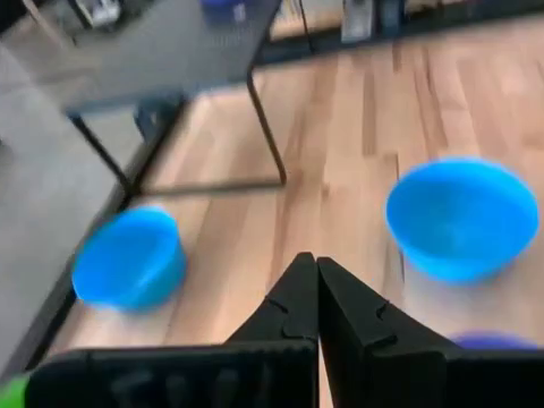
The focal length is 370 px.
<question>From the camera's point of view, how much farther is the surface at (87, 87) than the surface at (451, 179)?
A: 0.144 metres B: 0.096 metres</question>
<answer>B: 0.096 metres</answer>
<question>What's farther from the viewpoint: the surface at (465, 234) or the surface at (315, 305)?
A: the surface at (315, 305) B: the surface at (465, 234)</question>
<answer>B: the surface at (465, 234)</answer>
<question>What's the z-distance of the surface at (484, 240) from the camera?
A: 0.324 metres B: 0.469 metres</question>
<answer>A: 0.324 metres</answer>
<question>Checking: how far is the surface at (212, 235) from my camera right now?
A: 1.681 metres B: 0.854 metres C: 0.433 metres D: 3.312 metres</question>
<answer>C: 0.433 metres</answer>
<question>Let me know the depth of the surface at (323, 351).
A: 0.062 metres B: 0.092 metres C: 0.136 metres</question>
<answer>B: 0.092 metres</answer>
